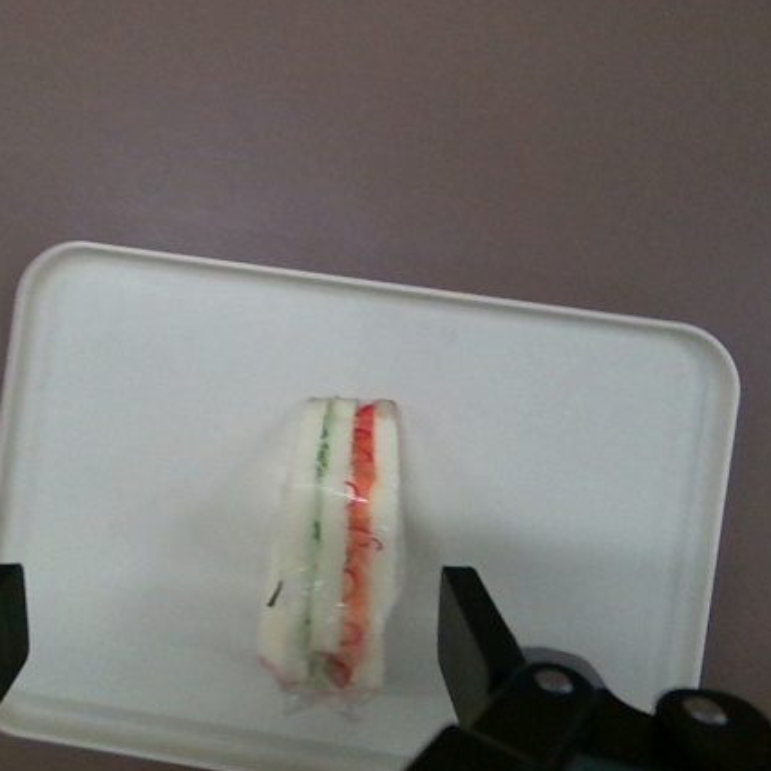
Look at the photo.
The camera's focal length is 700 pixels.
If the tray @ column 569, row 433 were picked up and set down at the plastic-wrapped triangular white-bread sandwich, which way would it have moved across the image: left or right? left
Would you say the plastic-wrapped triangular white-bread sandwich is narrower than 0.1 m? Answer yes or no. yes
Down or up in the picture: which way must the tray @ column 569, row 433 go to end up at the plastic-wrapped triangular white-bread sandwich? down
